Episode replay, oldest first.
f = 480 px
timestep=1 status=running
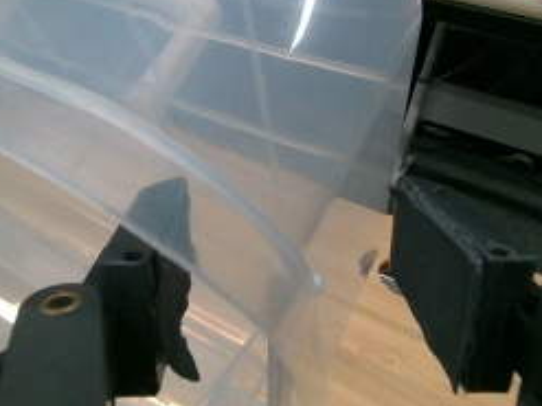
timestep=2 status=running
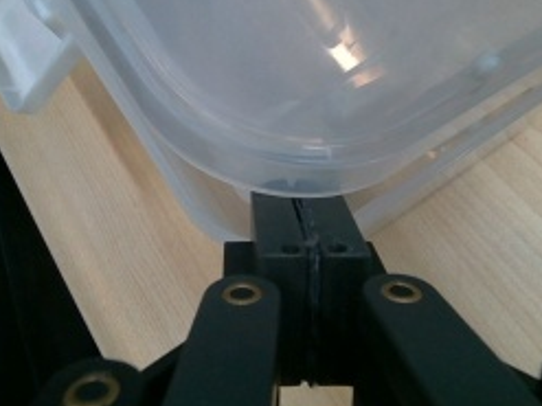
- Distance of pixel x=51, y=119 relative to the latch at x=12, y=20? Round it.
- roughly 0.07 meters
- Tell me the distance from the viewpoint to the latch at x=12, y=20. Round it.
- The latch at x=12, y=20 sits about 0.21 meters away.
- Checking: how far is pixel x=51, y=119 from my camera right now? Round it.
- Maybe 0.27 meters.
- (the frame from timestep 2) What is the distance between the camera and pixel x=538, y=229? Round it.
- It's 0.23 meters away.
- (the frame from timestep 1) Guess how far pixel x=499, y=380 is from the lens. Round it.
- Close to 0.08 meters.
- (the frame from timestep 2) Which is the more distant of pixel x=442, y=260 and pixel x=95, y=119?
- Pixel x=95, y=119, I'd say.
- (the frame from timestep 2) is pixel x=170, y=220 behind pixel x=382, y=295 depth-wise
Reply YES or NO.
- YES
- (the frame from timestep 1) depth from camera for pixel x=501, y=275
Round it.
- I'd say 0.08 meters.
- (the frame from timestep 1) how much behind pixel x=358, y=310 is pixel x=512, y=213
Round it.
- About 1.32 meters further away.
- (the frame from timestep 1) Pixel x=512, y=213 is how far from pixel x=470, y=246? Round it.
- The distance is about 1.84 meters.
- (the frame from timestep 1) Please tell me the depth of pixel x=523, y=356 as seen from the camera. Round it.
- About 0.08 meters.
